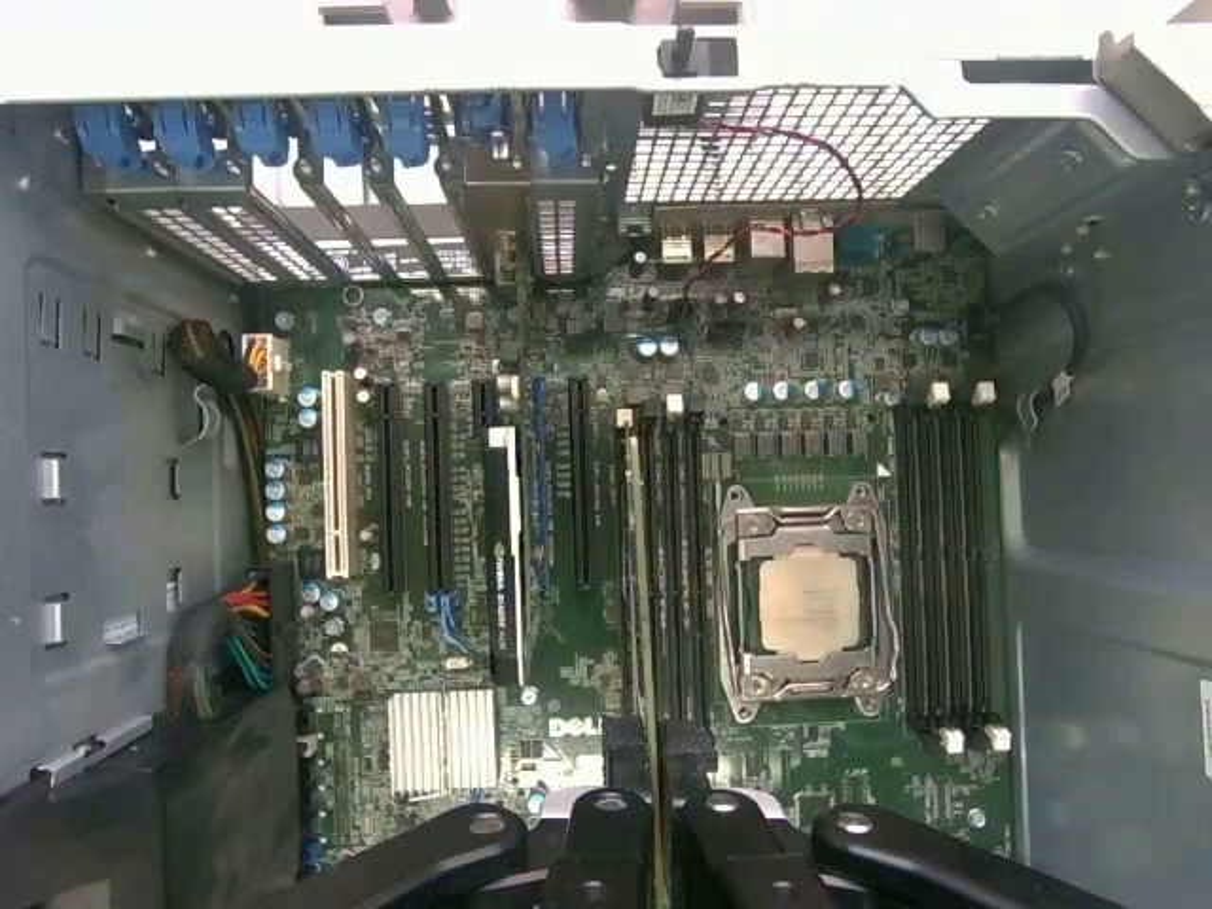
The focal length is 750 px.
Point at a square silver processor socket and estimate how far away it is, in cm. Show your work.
Position in the image: (813, 603)
Opposite edges: (800, 508), (812, 699)
Apparent size = sqrt((812 - 800)^2 + (699 - 508)^2) = 191 px
Actual size: about 8.3 cm
Depth = focal length * actual size / apparent size = 750 * 8.3 / 191 = 32.6 cm
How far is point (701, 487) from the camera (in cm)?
32.7
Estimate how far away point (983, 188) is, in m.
0.264
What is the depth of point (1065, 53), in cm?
20.1
